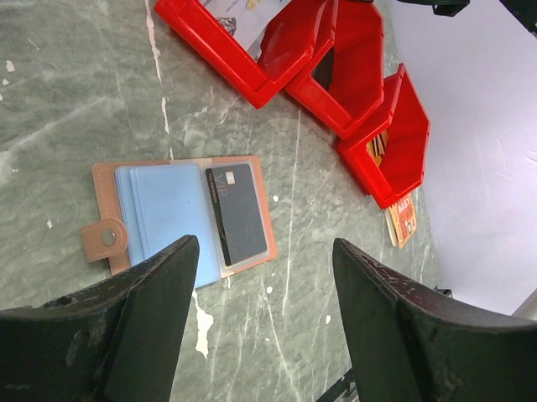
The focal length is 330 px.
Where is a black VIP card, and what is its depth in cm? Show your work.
Pixel: (232, 188)
Endpoints: (227, 166), (246, 258)
Size in the image = √((246 − 227)² + (258 − 166)²) = 94 px
True size ≈ 8.6 cm
Distance = focal length × true size ÷ size in the image = 330 × 8.6 ÷ 94 = 30.2 cm
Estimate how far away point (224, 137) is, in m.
0.31
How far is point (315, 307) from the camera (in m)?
0.37
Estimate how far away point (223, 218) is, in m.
0.28
